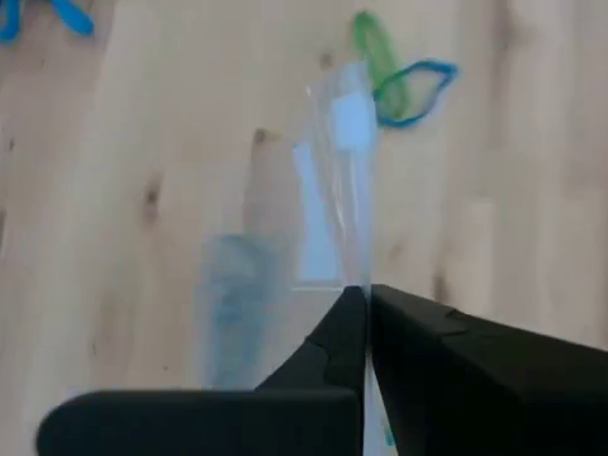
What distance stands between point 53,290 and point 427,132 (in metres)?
0.246

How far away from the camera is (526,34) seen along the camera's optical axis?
32.1cm

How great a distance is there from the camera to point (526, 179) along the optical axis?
300 mm

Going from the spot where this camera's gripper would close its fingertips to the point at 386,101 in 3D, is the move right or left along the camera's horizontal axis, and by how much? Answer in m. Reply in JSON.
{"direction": "right", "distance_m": 0.041}

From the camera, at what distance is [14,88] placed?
0.735 ft

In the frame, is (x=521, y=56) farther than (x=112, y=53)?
Yes

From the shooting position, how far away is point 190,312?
9.03 inches

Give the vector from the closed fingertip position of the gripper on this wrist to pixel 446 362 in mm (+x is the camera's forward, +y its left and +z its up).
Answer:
(-47, -6, -1)

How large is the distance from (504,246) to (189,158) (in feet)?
0.727

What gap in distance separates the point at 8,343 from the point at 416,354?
0.217m

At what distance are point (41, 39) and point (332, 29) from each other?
17.2cm

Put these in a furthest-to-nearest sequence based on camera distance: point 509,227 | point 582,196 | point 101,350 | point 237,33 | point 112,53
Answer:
point 582,196
point 509,227
point 237,33
point 112,53
point 101,350

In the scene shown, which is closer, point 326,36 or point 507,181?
point 326,36

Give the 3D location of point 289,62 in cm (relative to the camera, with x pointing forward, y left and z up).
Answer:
(26.5, 0.9, 10.6)

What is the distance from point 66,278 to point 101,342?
0.038 metres

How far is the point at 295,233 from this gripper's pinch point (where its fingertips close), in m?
0.144

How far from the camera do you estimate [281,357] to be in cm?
23.8

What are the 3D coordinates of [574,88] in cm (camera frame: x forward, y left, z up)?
(32.6, -22.4, 11.6)

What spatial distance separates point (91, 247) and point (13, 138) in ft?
0.227

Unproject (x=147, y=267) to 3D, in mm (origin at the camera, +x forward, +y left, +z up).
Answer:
(228, 85, -22)

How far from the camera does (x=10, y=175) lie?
21.8 cm

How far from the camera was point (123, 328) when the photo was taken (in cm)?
22.0

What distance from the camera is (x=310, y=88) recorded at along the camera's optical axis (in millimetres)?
267

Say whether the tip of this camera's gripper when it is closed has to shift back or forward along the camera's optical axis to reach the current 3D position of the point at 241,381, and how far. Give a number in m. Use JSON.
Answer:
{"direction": "forward", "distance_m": 0.123}

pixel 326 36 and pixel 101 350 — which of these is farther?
pixel 326 36

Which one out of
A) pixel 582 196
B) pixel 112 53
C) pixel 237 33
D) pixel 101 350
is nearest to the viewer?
pixel 101 350

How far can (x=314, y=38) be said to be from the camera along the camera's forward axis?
0.893 ft
